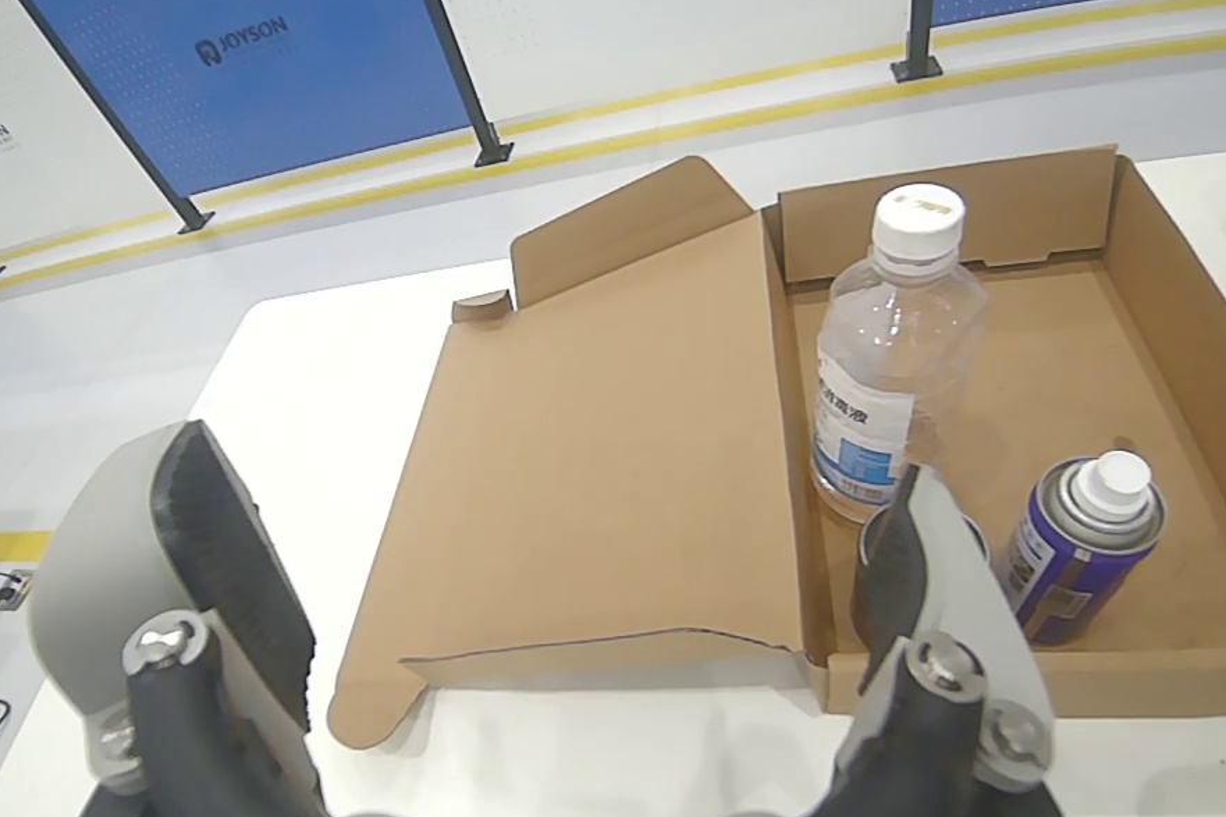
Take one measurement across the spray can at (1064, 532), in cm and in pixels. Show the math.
True size ~ 4.4 cm
Opposite edges: (1028, 501), (1122, 580)
Size in pixels = sqrt((1122 - 1028)**2 + (580 - 501)**2) = 123 px
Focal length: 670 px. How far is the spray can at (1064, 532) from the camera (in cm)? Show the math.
Depth = focal length * true size / size in pixels = 670 * 4.4 / 123 = 24.0 cm
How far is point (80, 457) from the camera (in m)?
1.994
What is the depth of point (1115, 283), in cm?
40.3
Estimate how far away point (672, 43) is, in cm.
216.7
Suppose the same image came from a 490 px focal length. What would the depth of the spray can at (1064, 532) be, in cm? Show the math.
Depth = focal length * true size / size in pixels = 490 * 4.4 / 123 = 17.5 cm
